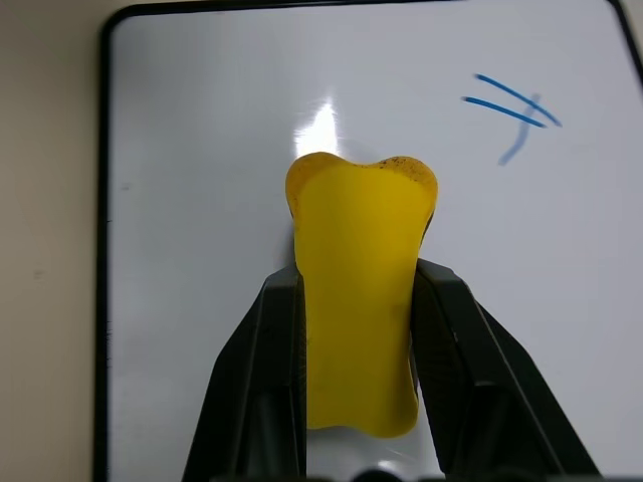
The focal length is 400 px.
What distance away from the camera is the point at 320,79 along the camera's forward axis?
0.145m

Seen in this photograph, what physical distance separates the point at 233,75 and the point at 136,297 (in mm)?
84

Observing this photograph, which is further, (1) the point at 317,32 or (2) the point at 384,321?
(1) the point at 317,32

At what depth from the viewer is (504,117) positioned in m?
0.147

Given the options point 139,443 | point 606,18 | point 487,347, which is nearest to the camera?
point 487,347

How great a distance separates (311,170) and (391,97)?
2.55 inches

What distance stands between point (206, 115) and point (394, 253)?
8.7cm

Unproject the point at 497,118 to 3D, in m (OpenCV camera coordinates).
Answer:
(0.068, -0.045, 0.147)

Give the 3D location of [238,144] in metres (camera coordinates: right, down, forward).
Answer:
(-0.027, -0.033, 0.137)

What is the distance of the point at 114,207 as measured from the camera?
0.128m

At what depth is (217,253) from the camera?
12.8cm

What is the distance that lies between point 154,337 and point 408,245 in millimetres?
82

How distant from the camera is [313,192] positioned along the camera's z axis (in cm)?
9.6

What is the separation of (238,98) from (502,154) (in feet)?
0.321

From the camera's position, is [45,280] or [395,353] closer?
[395,353]

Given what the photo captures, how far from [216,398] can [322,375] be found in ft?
0.107

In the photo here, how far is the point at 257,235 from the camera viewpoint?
130 mm

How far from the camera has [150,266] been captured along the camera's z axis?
125 mm

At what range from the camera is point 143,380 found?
0.118 metres

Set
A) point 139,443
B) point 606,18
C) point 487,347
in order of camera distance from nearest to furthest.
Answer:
1. point 487,347
2. point 139,443
3. point 606,18

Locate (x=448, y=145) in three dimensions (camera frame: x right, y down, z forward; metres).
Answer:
(0.048, -0.035, 0.144)

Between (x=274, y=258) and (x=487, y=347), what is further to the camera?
(x=274, y=258)

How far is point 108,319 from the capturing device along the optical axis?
124 mm
